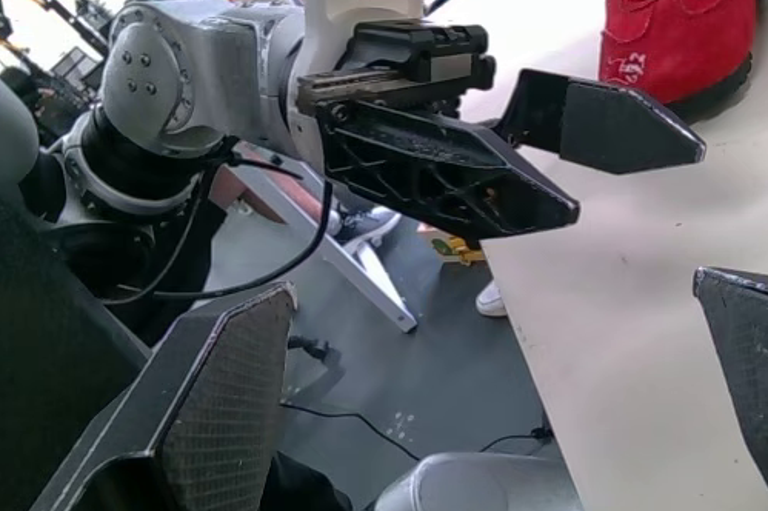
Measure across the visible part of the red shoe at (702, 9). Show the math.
Real size ≈ 6.5 cm
Edges: (607, 9), (756, 9)
Apparent size = 756 - 607 = 149 px
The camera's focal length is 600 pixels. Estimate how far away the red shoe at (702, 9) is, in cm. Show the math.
Distance from the camera = focal length × real size / apparent size = 600 × 6.5 / 149 = 26.2 cm
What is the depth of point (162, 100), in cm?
25.1
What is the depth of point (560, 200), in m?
0.13
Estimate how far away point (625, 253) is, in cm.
25.7
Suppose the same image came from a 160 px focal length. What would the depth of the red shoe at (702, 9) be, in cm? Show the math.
Distance from the camera = focal length × real size / apparent size = 160 × 6.5 / 149 = 7.0 cm
